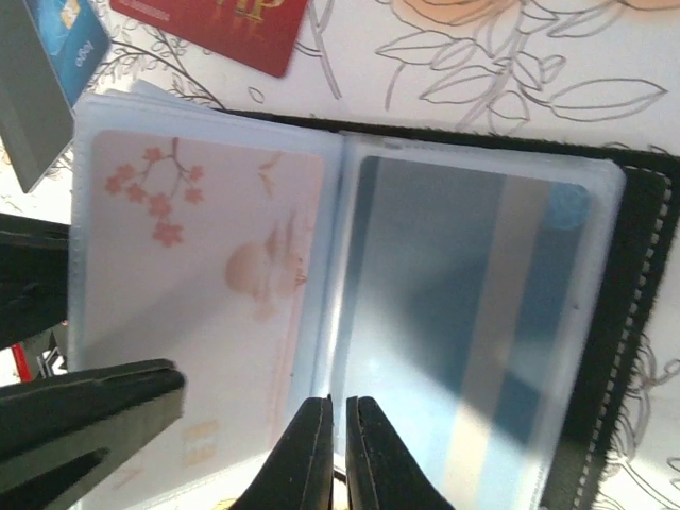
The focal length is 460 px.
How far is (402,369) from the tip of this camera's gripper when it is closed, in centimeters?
3.1

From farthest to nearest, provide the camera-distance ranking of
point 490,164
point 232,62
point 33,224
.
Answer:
1. point 232,62
2. point 490,164
3. point 33,224

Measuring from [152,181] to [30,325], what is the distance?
0.041 m

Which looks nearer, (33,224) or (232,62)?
(33,224)

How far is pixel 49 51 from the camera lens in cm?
18.5

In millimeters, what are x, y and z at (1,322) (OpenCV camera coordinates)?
(-66, 13, 88)

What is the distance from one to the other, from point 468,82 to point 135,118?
0.242 feet

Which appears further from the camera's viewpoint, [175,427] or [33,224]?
[175,427]

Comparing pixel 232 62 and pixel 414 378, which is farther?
pixel 232 62

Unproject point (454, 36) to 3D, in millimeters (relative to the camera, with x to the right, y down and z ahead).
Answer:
(27, -51, 108)

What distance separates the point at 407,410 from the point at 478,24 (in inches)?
3.83

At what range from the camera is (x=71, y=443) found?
0.203ft

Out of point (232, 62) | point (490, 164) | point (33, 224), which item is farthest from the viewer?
point (232, 62)

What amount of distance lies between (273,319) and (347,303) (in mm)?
22

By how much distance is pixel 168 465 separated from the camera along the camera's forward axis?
0.356ft

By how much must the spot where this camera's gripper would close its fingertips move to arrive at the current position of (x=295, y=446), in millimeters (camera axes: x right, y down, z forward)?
(-8, -5, -26)

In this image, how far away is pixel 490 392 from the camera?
110 mm

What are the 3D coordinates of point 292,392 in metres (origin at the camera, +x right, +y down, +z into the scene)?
(-0.014, 0.041, 0.135)

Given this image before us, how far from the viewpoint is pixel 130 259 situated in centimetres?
8.7

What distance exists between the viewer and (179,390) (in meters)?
0.077

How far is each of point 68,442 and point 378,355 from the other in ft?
0.265

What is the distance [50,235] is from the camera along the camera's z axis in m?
0.083

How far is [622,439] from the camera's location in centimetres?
10.1

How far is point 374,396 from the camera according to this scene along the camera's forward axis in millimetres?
128

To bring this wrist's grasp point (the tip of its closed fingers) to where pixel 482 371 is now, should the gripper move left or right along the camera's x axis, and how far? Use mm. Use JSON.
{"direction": "right", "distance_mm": 33}

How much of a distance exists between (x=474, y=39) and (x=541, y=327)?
0.068 meters

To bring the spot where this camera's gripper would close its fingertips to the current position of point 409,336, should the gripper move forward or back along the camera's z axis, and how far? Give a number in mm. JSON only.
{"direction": "forward", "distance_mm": 25}
